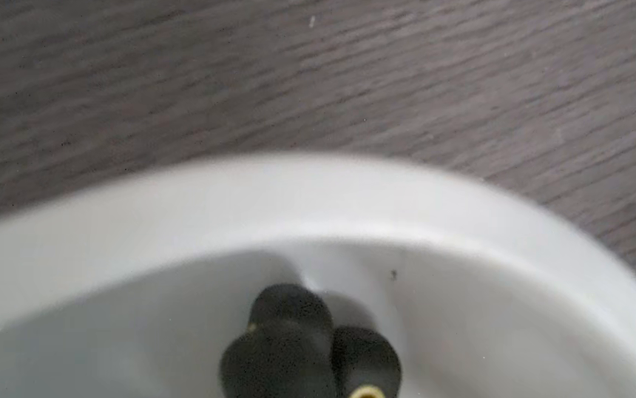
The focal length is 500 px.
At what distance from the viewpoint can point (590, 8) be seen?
11.3 centimetres

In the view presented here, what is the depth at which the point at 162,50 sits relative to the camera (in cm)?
8.6

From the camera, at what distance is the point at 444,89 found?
0.341ft

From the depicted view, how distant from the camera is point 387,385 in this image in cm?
8.7

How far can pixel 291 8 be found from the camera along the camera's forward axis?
9.2cm

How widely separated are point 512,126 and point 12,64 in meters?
0.10

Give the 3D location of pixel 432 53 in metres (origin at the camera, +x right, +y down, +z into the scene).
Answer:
(0.023, -0.027, 0.102)

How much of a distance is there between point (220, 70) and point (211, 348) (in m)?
0.05

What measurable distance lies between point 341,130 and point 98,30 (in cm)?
4.7

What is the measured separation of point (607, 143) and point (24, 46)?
122mm

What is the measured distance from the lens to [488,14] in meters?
0.10

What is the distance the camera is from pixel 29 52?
3.14 inches

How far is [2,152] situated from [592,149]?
12.1 cm

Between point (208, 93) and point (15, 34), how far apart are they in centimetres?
3.2

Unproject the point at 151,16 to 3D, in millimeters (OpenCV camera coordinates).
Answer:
(-29, -30, 85)

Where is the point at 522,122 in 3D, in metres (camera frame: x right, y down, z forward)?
(0.044, -0.015, 0.111)

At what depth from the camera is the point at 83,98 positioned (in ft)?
0.27

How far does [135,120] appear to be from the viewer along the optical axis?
3.38 inches
